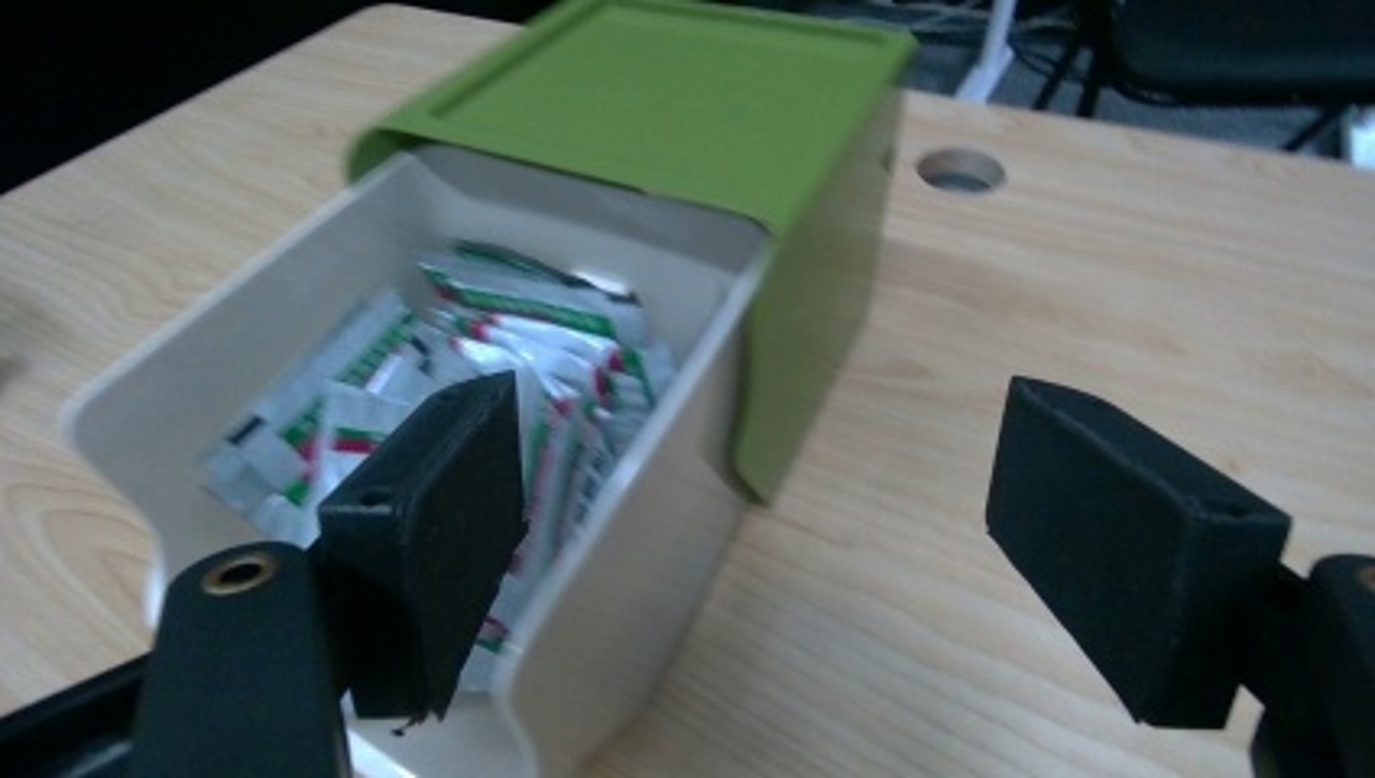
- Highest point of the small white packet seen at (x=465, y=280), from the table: 9 centimetres.
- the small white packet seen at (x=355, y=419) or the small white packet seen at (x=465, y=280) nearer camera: The small white packet seen at (x=355, y=419).
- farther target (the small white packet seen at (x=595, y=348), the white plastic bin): The small white packet.
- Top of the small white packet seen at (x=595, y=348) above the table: 8 centimetres.
